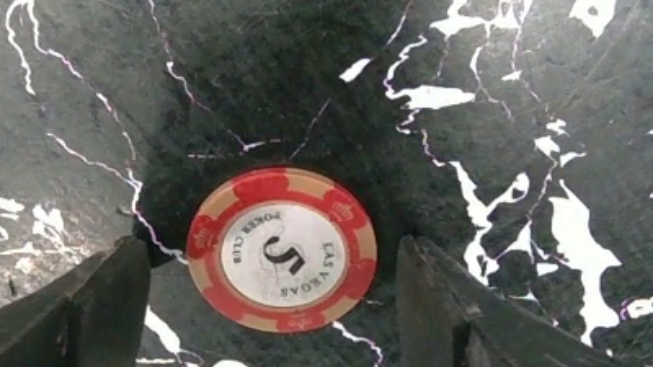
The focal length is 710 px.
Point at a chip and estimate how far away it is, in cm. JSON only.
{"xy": [281, 235], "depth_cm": 14.8}
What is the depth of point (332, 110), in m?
0.137
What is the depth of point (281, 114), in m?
0.137
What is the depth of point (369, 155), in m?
0.141
